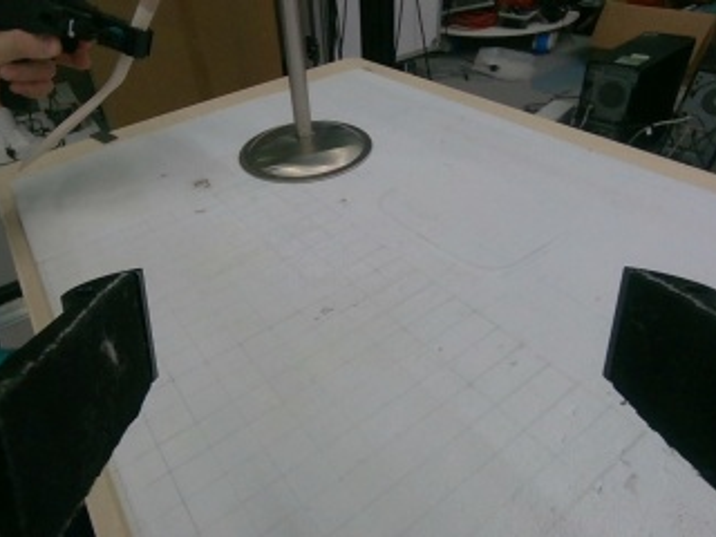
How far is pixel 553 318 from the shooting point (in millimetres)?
319

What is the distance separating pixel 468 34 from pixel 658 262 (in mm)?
2804

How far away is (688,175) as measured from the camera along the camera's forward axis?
0.451 meters

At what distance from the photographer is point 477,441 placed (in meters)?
0.254

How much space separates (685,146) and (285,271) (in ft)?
5.421

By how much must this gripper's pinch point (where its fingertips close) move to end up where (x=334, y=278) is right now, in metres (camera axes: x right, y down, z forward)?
(-0.019, -0.001, 0.250)

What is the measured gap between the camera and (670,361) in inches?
3.30

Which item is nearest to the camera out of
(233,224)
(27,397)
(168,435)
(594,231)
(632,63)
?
(27,397)

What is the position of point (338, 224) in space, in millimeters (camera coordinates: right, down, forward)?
(-17, -37, 419)

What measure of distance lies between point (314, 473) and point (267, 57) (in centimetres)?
203.5

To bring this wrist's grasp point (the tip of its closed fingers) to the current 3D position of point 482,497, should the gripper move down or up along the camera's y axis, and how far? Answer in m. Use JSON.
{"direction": "down", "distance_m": 0.099}

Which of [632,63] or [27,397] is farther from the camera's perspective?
[632,63]

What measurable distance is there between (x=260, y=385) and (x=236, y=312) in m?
0.071

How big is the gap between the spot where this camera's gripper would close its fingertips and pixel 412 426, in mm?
171

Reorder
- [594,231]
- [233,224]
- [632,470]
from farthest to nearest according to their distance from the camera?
[233,224] → [594,231] → [632,470]

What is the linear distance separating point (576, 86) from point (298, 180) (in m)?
2.431

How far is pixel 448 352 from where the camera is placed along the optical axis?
0.989 ft

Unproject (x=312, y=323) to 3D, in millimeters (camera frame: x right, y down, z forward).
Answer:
(-32, 37, 328)

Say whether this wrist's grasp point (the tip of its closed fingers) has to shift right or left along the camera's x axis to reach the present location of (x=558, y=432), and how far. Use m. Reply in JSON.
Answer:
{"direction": "right", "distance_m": 0.101}

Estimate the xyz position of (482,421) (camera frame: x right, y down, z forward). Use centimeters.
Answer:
(6.6, 8.2, 26.3)

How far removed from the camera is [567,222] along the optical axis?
0.400 metres

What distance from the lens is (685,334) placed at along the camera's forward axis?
8.1 centimetres

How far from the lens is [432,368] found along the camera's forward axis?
0.293m

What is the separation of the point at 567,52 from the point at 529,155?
2.843 m

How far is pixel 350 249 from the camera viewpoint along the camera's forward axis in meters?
0.389

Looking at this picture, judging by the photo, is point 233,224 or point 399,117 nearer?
point 233,224
